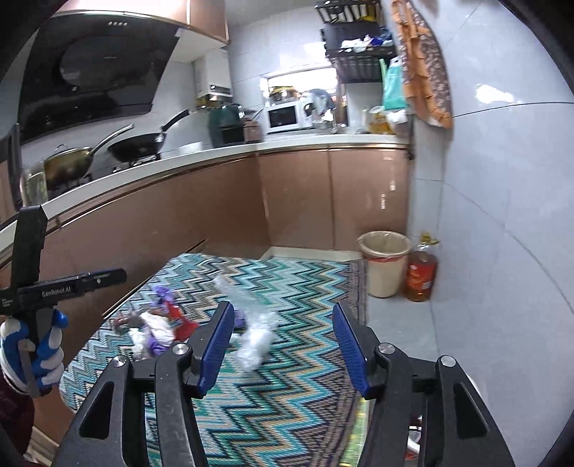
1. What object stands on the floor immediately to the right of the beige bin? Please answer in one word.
Bottle
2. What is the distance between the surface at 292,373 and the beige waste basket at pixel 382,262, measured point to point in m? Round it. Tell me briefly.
About 0.81 meters apart.
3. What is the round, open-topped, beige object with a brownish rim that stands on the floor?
A waste bin
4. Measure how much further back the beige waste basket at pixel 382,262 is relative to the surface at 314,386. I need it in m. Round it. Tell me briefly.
Close to 0.69 meters.
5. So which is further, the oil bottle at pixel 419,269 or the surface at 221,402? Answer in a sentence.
The farther one is the oil bottle at pixel 419,269.
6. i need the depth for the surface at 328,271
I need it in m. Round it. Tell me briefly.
0.52 meters.
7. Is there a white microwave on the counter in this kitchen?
Yes, there is a white microwave on the counter.
